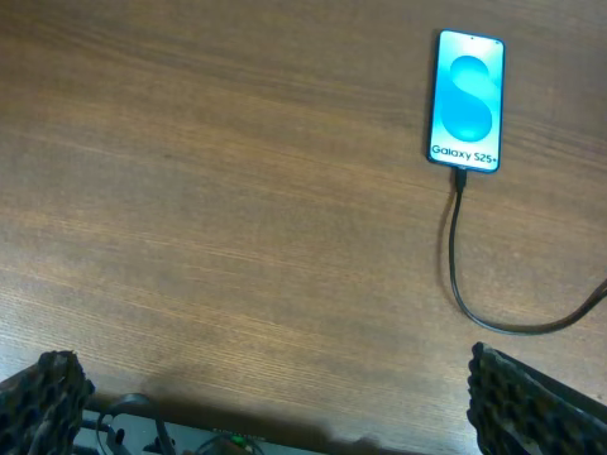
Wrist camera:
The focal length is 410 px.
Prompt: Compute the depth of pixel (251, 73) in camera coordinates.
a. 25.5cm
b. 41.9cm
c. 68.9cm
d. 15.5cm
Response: b

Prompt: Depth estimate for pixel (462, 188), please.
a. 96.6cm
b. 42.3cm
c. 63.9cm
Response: b

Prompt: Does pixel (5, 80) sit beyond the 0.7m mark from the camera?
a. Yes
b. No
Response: b

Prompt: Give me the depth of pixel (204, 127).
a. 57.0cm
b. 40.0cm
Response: b

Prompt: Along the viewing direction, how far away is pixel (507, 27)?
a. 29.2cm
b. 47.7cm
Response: b

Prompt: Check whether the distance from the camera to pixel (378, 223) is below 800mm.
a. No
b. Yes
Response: b

